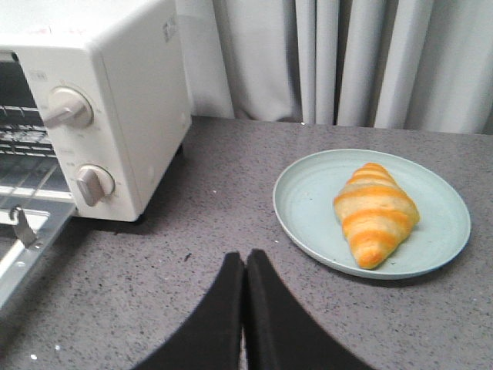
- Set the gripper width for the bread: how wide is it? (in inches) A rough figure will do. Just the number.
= 3
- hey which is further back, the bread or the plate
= plate
